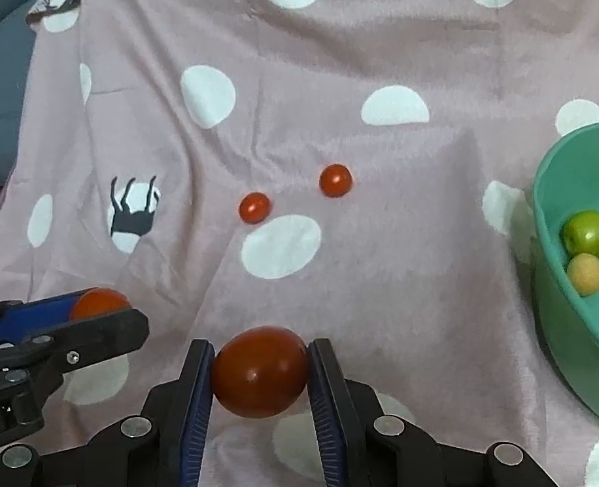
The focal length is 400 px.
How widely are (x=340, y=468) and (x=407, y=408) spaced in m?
0.134

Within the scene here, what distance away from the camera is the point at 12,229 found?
450mm

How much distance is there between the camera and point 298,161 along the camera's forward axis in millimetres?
375

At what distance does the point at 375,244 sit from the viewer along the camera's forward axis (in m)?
0.299

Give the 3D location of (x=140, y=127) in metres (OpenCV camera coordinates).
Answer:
(-0.164, -0.122, 0.385)

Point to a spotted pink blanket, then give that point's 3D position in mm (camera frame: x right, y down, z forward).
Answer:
(394, 27), at (97, -210, 347)

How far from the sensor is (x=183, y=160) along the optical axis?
36.6cm

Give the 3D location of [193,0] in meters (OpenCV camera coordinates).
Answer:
(-0.112, -0.273, 0.381)

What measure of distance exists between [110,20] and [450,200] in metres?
0.428

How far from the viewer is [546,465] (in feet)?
0.500

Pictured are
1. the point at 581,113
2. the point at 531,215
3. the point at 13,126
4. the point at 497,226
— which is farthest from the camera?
the point at 13,126

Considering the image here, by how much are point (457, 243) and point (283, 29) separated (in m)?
0.278

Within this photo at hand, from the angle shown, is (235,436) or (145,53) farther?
(145,53)

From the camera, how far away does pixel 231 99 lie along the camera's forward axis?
39.1 centimetres

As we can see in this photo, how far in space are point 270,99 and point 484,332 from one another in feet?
1.007

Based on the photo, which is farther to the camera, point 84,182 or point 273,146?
point 84,182

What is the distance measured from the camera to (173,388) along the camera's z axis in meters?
0.091

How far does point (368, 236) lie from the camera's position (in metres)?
0.307
